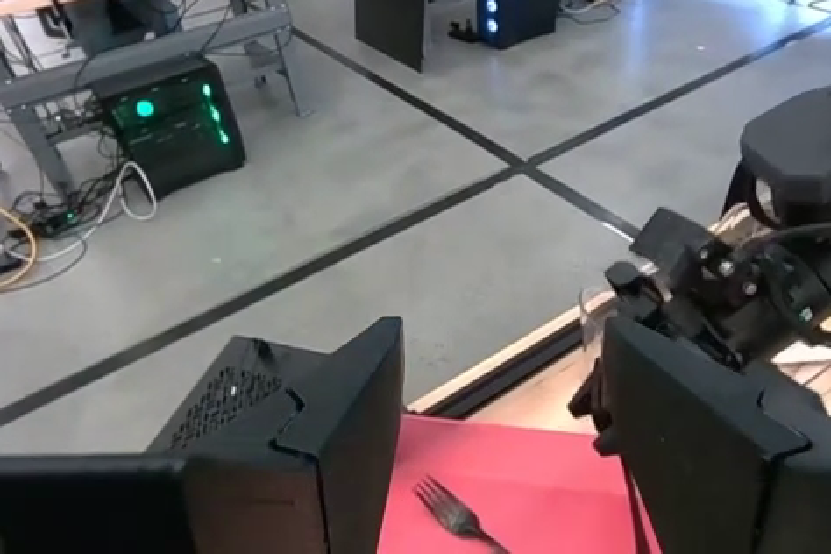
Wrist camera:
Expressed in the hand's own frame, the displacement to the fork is 1 cm left, 31 cm down and 26 cm forward.
